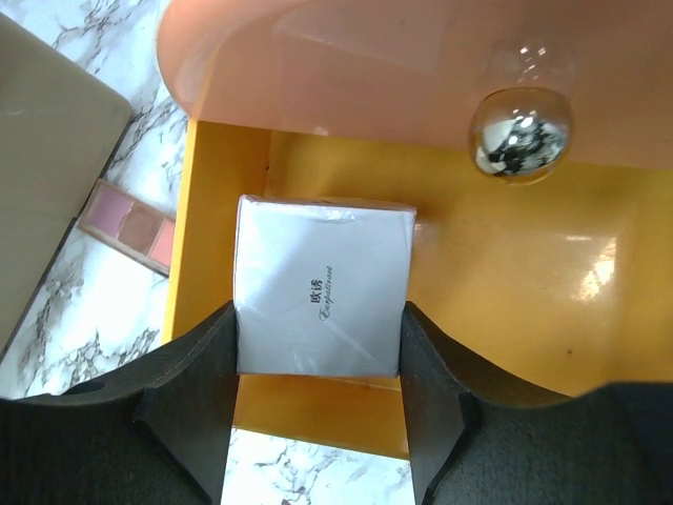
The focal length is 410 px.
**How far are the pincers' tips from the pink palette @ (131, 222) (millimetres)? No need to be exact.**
Something like 255 millimetres.

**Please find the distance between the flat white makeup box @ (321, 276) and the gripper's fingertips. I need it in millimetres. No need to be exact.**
22 millimetres from the fingertips.

